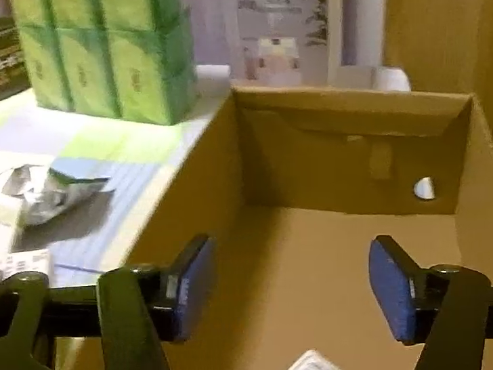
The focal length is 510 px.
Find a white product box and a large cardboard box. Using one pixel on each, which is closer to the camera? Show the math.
White product box: at (283, 3), depth ≈ 59.5 cm
Large cardboard box: at (294, 180), depth ≈ 47.0 cm
Comparison: 47.0 < 59.5
Answer: large cardboard box
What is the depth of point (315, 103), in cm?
42.6
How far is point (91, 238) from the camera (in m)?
0.454
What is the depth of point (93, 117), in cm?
66.7
